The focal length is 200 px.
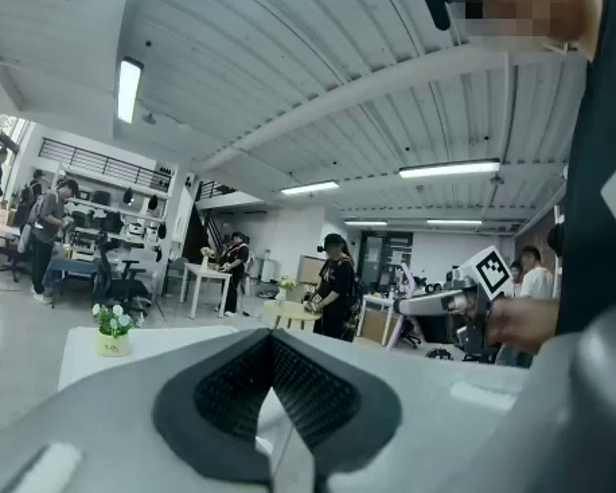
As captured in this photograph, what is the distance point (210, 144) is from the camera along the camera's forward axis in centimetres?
289.7

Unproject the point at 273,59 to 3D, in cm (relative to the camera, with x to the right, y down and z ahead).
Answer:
(-22.6, -162.9, 135.1)

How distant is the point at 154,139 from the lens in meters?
2.665

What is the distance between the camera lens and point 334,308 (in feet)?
6.480

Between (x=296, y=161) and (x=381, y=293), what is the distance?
2.960 metres

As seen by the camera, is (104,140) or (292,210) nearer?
(104,140)

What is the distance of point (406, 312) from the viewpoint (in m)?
0.318

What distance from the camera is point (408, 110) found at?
1.839m

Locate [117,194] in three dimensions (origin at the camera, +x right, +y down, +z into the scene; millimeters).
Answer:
(-3139, -848, 2413)

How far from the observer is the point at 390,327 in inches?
134.66

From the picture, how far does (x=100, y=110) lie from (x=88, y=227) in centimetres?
186.2

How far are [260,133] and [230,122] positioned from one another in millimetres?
467

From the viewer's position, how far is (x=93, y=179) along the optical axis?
2.042 m

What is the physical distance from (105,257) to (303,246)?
4135 mm

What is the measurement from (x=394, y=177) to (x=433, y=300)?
352.0cm

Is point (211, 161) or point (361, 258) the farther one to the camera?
point (361, 258)

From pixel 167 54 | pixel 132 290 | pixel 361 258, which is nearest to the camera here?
pixel 167 54

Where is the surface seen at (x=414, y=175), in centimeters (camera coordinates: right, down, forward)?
(140.4, -88.7, 247.3)

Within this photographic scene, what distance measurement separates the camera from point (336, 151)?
287.2 cm

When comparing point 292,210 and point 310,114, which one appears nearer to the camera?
point 310,114

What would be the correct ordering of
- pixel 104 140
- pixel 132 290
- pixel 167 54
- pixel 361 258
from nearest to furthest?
pixel 167 54 < pixel 132 290 < pixel 104 140 < pixel 361 258

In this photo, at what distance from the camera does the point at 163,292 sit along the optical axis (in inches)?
125.84

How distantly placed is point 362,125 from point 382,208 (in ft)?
11.017
